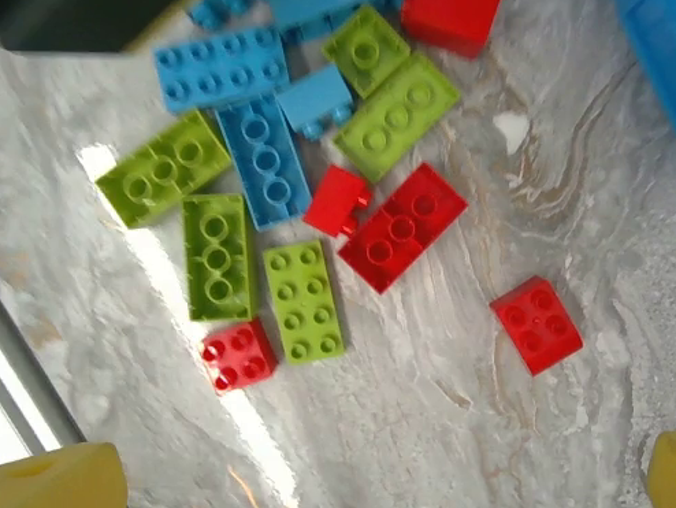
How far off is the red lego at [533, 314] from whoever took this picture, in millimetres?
Around 276 mm
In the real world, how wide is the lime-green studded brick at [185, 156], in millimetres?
Around 31 mm
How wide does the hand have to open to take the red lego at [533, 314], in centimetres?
Around 3.1 cm
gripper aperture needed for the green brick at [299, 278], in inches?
Around 1.3 in
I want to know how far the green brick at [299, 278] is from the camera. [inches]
Around 11.1 in
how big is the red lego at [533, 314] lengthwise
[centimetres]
Around 4.6 cm
